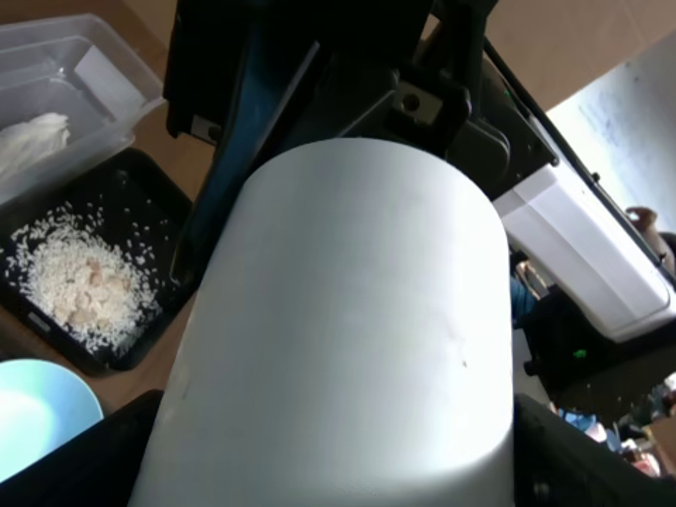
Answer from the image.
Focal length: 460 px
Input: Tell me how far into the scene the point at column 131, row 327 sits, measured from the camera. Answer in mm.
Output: 513
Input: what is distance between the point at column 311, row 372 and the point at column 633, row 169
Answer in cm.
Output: 363.7
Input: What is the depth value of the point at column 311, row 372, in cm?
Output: 6.8
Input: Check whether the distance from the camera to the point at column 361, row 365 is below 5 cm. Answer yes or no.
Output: No.
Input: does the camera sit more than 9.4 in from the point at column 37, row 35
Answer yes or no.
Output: Yes.
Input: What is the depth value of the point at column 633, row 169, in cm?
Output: 305.7
